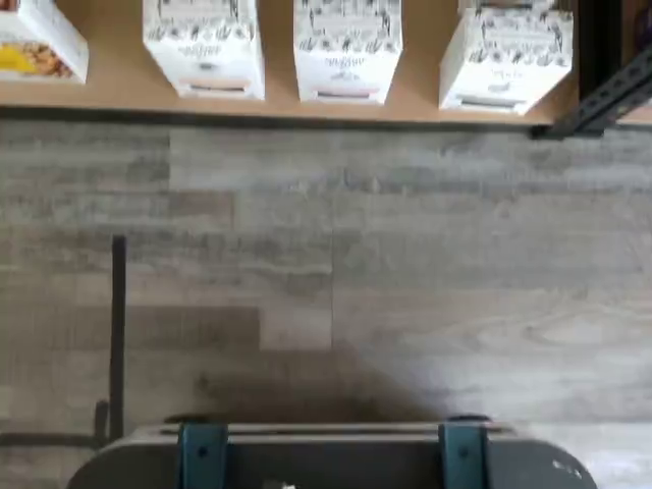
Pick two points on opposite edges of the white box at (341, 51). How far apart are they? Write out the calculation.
Physical size ≈ 12.0 cm
Edge pixels: (294, 51), (401, 51)
Size in the image = 401 - 294 = 107 px
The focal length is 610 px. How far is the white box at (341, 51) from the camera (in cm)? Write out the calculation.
Distance = focal length × physical size / size in the image = 610 × 12.0 / 107 = 68.4 cm
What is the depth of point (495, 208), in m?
0.934
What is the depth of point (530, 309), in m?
0.921
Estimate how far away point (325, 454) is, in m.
0.568
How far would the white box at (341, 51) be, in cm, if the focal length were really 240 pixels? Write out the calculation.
Distance = focal length × physical size / size in the image = 240 × 12.0 / 107 = 26.9 cm
